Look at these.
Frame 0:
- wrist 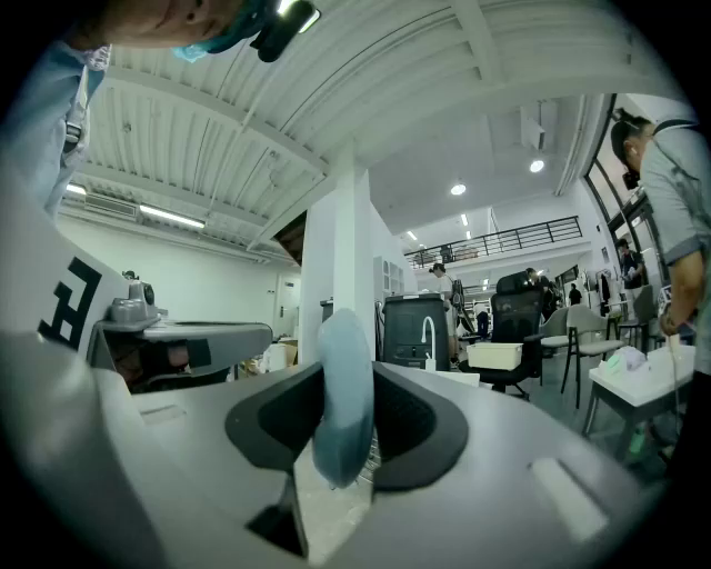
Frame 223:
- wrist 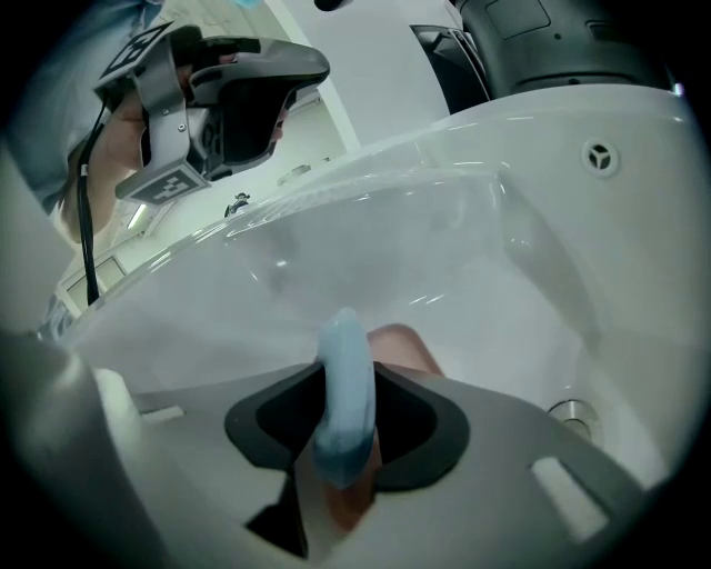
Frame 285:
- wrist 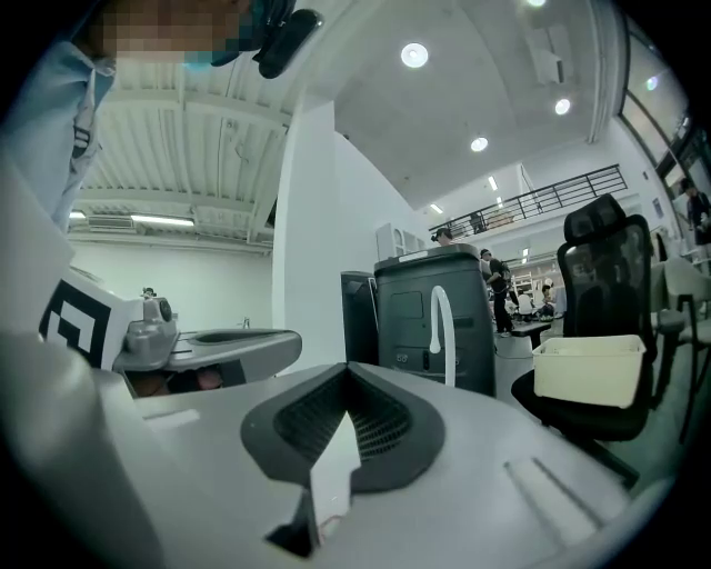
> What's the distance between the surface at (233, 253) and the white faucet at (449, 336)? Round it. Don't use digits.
four hundred fifty centimetres
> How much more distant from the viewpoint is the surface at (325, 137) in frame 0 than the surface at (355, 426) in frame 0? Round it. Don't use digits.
one hundred thirty-four centimetres
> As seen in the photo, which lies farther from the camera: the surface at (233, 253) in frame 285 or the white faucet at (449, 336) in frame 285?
the surface at (233, 253) in frame 285
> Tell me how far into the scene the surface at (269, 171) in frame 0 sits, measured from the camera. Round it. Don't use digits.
one hundred seventy-nine centimetres
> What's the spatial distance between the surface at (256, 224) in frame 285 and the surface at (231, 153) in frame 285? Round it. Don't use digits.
one hundred thirty-eight centimetres
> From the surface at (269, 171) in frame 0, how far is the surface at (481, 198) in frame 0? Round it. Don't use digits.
six hundred twenty-nine centimetres
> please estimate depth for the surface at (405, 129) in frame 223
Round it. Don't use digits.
twenty-eight centimetres
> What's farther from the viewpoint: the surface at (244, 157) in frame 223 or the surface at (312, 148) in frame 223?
the surface at (312, 148) in frame 223
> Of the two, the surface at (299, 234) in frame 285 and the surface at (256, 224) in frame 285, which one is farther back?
the surface at (256, 224) in frame 285
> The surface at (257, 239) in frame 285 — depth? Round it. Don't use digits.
three hundred thirty-seven centimetres
